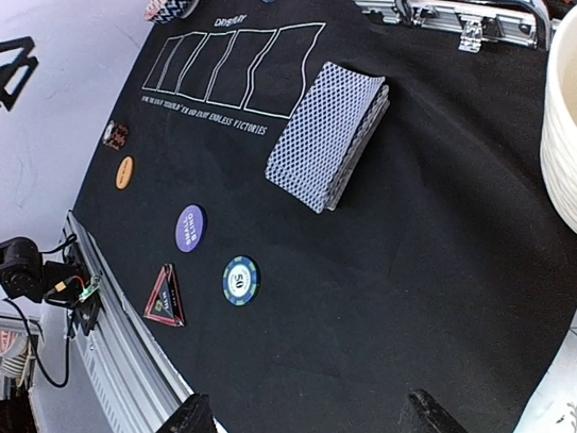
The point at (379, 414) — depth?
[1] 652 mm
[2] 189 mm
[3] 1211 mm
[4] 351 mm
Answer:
2
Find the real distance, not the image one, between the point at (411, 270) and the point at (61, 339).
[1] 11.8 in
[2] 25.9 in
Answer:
2
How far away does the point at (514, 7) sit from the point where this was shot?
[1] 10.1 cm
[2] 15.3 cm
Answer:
2
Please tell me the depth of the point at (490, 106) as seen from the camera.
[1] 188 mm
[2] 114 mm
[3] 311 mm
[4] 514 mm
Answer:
1
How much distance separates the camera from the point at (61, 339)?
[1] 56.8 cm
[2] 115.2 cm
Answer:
1
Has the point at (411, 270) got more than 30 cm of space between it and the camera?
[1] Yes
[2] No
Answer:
2
